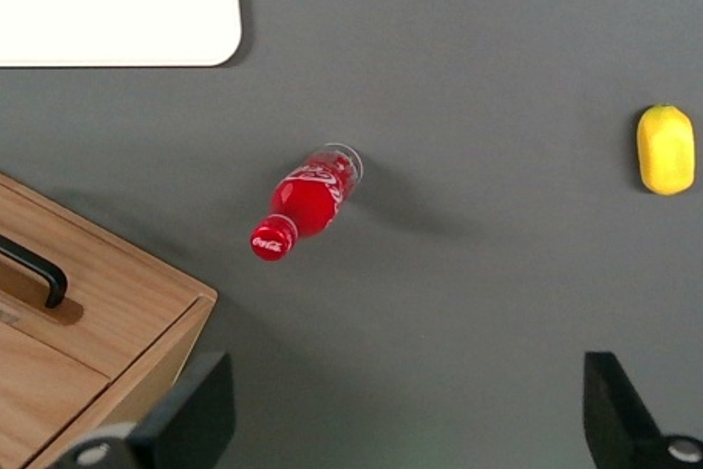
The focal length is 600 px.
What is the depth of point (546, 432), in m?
0.650
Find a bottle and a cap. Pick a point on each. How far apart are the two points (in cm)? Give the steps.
Bottle: pixel (306, 201), depth ~ 45.8 cm
Cap: pixel (275, 235), depth ~ 41.0 cm
Gap in the image plane ~ 2.3 cm
Depth gap = 45.8 - 41.0 = 4.8 cm
Distance = sqrt(gap in the image plane**2 + depth gap**2) = sqrt(2.3**2 + 4.8**2) = 5.3 cm
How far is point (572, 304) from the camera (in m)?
0.606
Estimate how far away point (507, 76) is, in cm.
54.9
